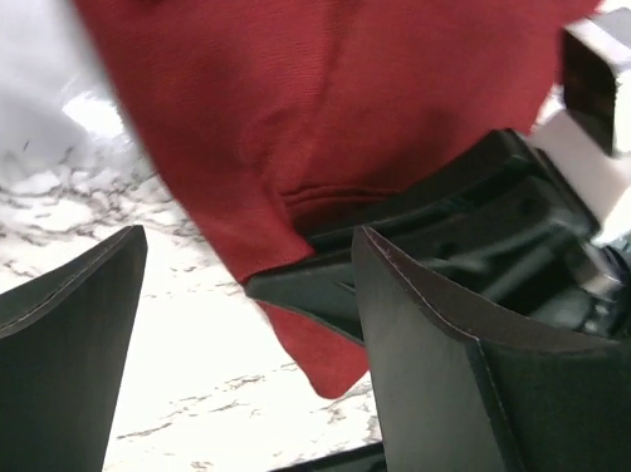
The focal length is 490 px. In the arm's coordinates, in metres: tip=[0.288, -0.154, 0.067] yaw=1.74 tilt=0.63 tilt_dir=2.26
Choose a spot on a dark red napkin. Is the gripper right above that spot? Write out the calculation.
Dark red napkin: pixel (311, 33)
Going straight down, the gripper lands at: (195, 182)
Offset right in the image ≈ 0.042 m
Offset up in the image ≈ 0.048 m
Image right, in the arm's axes = (cos(yaw), sin(yaw)) = (cos(1.74), sin(1.74)) = (-0.168, 0.986)
Image up, in the arm's axes = (-sin(yaw), cos(yaw)) = (-0.986, -0.168)
Move = offset right · image right + offset up · image up = 0.042 · (-0.168, 0.986) + 0.048 · (-0.986, -0.168) = (-0.054, 0.033) m
Goal = tip + move = (0.288, -0.154) + (-0.054, 0.033) = (0.234, -0.121) m
Distance to move = √((-0.054)² + 0.033²) = 0.063 m
Lined up (within 0.02 m)? 0.063 ≥ 0.02, so no
